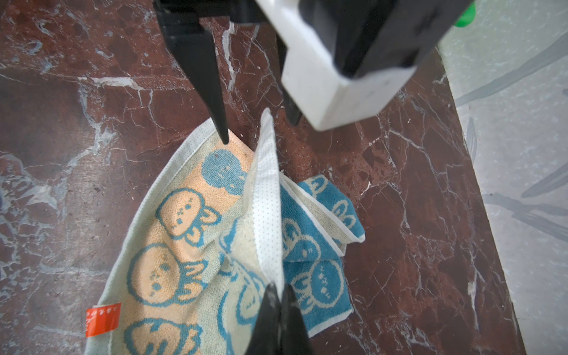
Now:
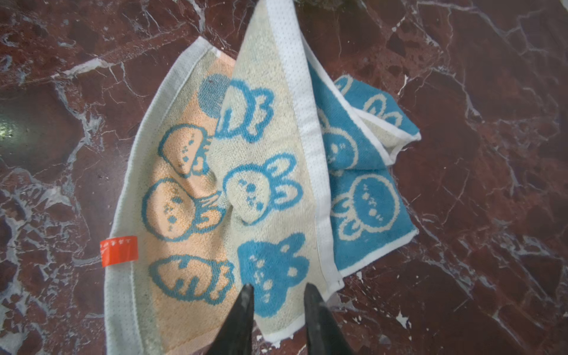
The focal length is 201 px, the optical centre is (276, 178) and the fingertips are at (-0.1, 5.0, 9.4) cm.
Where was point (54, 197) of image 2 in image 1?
[41, 196]
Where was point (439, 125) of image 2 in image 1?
[382, 227]
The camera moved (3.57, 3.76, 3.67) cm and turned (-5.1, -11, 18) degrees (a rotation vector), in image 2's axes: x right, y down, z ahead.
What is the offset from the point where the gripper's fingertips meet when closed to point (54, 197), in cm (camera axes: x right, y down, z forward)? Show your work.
In image 1: (41, 196)
Lens distortion: small
With the camera's turn undone = (41, 196) rotated by (5.1, 11, -18) degrees = (129, 230)
Disparity in x = 129 - 54 = 75 px
Pixels from centre = 129 - 276 = -147 px
Depth = (focal length * move right - pixels from centre * move ahead) / disparity = (201 * 3.57 - (-147) * 3.67) / 75 = (717.57 - (-539.49)) / 75 = 1257.06 / 75 = 16.8 cm
Right of the camera = (x - centre x) * depth / focal length = (54 - 276) * 16.8 / 201 = -18.6 cm
Down from the camera = (y - centre y) * depth / focal length = (197 - 178) * 16.8 / 201 = 1.6 cm
From the fingertips = (right, down, depth) - fingertips = (-18.6, 1.6, 16.8) - (-0.1, 5.0, 9.4) = (-18.5, -3.4, 7.4) cm
If I closed now, would that point be between the fingertips? no
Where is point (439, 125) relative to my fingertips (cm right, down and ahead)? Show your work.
In image 1: (382, 227)
Lens distortion: small, but non-square pixels can throw off triangulation
Estimated depth: about 21.8 cm
Right of the camera: about 17.7 cm
Down from the camera: about -5.4 cm
From the fingertips = (right, down, depth) - fingertips = (17.7, -5.4, 21.8) - (-0.1, 5.0, 9.4) = (17.8, -10.4, 12.4) cm
If I closed now, would that point be between the fingertips? no
